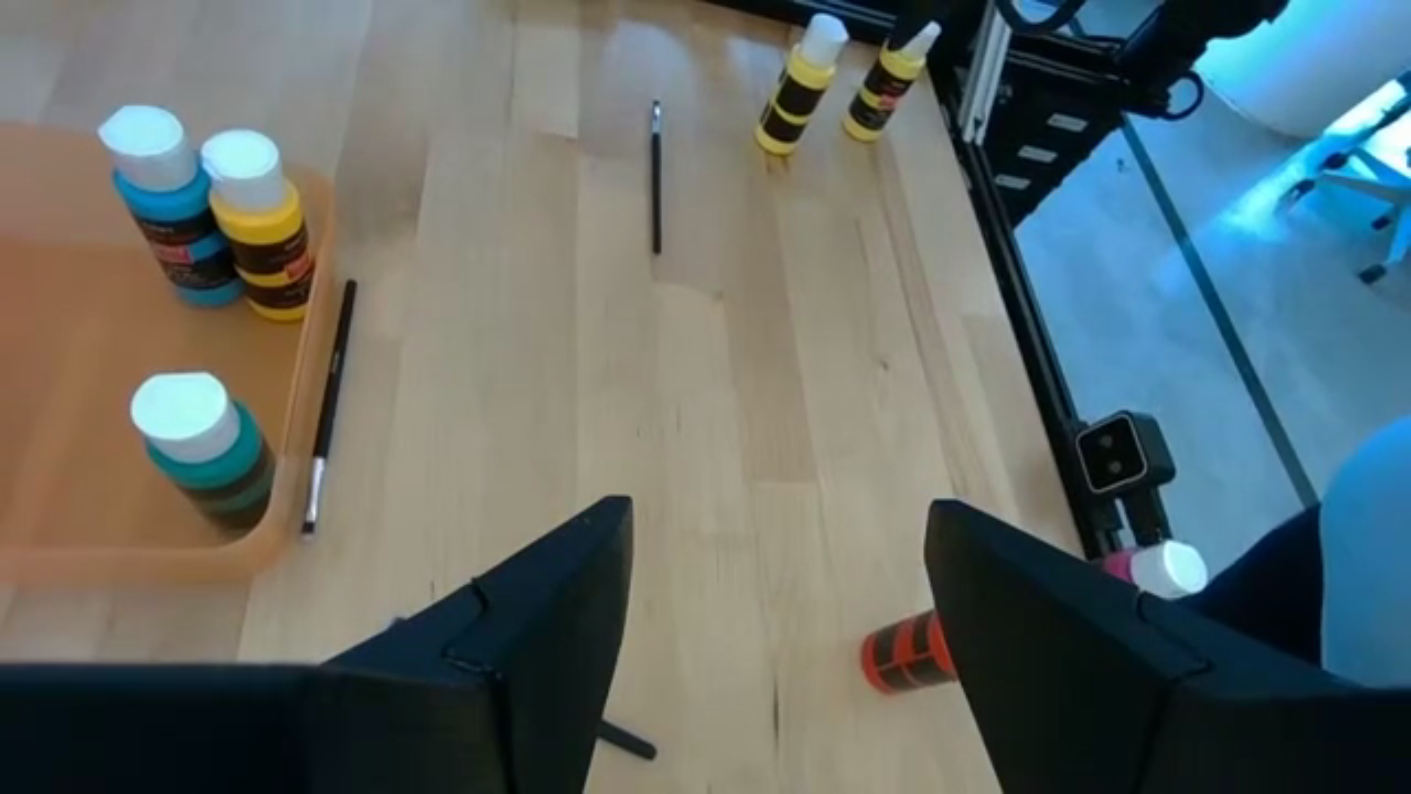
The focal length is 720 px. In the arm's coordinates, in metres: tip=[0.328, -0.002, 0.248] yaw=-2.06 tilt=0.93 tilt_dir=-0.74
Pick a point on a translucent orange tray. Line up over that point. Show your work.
Translucent orange tray: pixel (100, 521)
Spot straight below the gripper: (560, 730)
Offset right in the picture ≈ -0.202 m
Offset up in the picture ≈ 0.073 m
Picture right, in the arm's axes = (cos(yaw), sin(yaw)) = (cos(-2.06), sin(-2.06)) = (-0.470, -0.883)
Picture up, in the arm's axes = (-sin(yaw), cos(yaw)) = (0.883, -0.470)
Move = offset right × picture right + offset up × picture up = -0.202 × (-0.470, -0.883) + 0.073 × (0.883, -0.470) = (0.159, 0.144) m
Target = tip + move = (0.328, -0.002) + (0.159, 0.144) = (0.487, 0.142) m
Distance to move = √(0.159² + 0.144²) = 0.215 m
Already lined up (within 0.02 m)? 0.215 ≥ 0.02, so no
